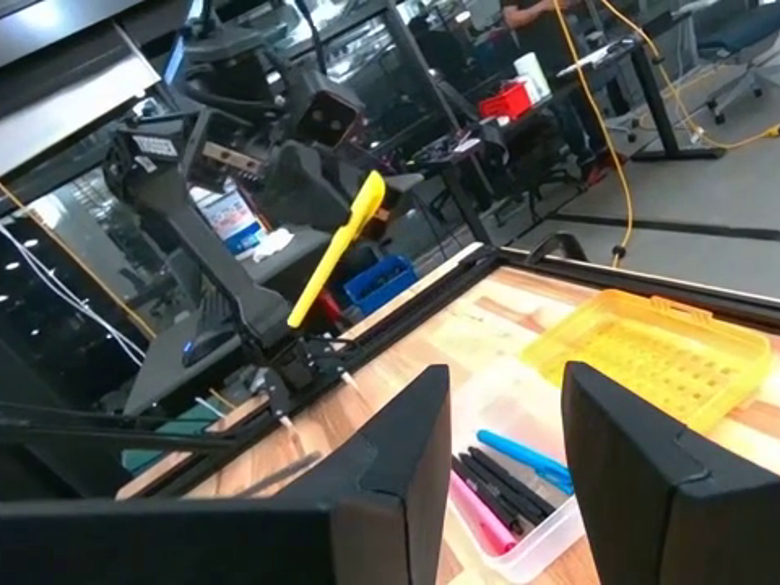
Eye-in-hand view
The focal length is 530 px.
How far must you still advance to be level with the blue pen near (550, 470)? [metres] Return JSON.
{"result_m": 0.244}

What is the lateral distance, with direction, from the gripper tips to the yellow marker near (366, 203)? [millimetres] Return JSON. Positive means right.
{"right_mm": -75}

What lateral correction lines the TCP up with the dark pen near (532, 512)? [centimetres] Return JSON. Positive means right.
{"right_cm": 4.8}

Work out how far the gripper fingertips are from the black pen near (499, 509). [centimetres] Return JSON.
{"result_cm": 34.5}

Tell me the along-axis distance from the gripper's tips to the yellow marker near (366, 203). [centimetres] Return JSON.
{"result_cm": 28.3}

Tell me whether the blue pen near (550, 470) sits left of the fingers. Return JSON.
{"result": false}

